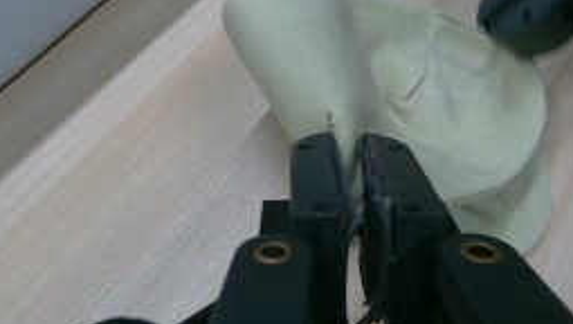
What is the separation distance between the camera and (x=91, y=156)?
175 mm

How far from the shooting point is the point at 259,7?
0.115 metres

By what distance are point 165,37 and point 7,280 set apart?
0.102 metres

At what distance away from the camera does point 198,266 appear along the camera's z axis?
6.09 inches

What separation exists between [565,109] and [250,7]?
117 millimetres

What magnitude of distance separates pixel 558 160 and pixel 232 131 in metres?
0.110

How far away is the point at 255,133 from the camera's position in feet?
0.564

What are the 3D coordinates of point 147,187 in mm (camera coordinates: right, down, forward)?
(-47, 9, 168)

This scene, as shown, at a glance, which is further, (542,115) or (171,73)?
(171,73)

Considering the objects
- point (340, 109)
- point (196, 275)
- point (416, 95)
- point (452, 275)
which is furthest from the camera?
point (196, 275)

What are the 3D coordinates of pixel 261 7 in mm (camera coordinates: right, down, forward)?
(-6, -37, 115)

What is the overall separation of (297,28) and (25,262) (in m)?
0.118

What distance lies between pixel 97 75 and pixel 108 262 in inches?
2.91

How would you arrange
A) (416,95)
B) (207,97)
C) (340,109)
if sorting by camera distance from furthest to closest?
(207,97)
(416,95)
(340,109)

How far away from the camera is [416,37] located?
139 mm

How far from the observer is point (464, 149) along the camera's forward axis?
0.419 feet

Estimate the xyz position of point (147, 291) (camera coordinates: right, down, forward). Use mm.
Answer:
(-43, 40, 153)

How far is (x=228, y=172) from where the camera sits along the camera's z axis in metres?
0.167

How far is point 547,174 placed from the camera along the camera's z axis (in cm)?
15.3

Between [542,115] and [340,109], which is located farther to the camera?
[542,115]

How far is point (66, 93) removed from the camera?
187mm

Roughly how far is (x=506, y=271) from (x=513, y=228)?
0.091 metres

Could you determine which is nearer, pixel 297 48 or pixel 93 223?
pixel 297 48
